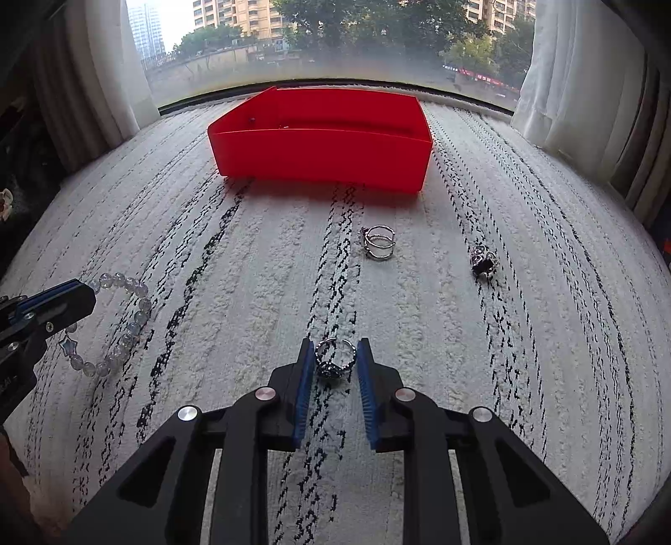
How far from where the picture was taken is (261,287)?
157mm

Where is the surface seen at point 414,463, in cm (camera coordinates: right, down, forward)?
(1.9, 4.4, 4.8)

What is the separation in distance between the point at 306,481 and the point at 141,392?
108mm

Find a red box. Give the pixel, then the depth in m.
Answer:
(323, 155), 0.199 m

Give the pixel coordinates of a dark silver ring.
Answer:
(334,361)

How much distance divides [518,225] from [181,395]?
29.5 centimetres

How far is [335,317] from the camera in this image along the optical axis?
14.5 cm

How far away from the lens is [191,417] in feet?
0.208

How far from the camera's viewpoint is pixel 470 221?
0.195m

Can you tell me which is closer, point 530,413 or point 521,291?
point 530,413

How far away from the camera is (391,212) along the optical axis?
19.8cm

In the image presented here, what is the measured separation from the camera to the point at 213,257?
17.3 cm

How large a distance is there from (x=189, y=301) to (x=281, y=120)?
0.999ft

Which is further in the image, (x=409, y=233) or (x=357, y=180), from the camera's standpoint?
(x=357, y=180)

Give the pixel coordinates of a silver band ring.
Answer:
(378,243)

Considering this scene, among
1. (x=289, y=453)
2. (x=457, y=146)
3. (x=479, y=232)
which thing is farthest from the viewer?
(x=457, y=146)

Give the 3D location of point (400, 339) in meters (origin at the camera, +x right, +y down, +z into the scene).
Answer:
(0.037, 0.033, 0.136)

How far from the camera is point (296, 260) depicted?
0.557ft

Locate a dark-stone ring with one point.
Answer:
[483, 261]

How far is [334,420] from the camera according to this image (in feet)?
0.362

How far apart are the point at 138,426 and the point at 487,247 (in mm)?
272
